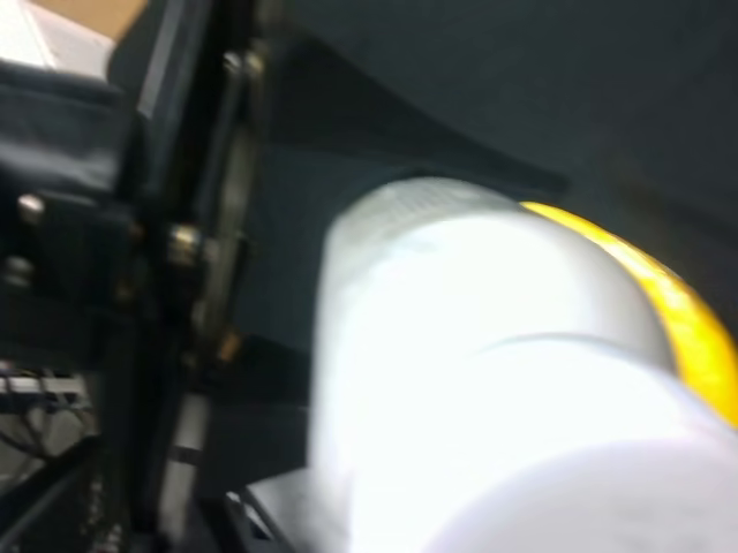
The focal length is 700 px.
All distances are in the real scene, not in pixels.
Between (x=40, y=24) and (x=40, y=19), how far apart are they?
0.051ft

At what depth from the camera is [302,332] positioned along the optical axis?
501 mm

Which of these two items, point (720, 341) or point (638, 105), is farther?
point (638, 105)

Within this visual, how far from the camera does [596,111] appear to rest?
1.320ft

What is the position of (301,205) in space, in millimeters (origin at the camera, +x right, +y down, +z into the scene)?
(-52, -53, 518)

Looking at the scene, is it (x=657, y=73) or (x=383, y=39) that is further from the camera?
(x=383, y=39)

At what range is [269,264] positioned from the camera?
528mm

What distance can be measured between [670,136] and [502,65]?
0.114 metres

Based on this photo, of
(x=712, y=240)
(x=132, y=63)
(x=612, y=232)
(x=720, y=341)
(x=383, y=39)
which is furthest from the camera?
(x=132, y=63)

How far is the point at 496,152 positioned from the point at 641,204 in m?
0.094

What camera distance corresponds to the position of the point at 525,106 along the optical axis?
0.427 metres

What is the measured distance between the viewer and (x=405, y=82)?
0.480m

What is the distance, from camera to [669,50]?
1.263ft

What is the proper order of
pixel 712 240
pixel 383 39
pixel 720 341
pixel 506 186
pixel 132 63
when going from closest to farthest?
1. pixel 720 341
2. pixel 712 240
3. pixel 506 186
4. pixel 383 39
5. pixel 132 63

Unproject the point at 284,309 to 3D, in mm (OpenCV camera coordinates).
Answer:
(-64, 24, 514)

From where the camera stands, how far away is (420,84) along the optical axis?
47.2cm

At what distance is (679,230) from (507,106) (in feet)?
0.422

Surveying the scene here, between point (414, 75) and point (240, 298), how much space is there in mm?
210

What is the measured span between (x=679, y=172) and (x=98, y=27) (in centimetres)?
109.5

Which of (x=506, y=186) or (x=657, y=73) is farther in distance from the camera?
(x=506, y=186)

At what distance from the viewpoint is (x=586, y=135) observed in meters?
0.404

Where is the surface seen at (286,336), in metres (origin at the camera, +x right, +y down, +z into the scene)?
(-0.061, 0.043, 0.509)

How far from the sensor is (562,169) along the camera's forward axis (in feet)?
1.343
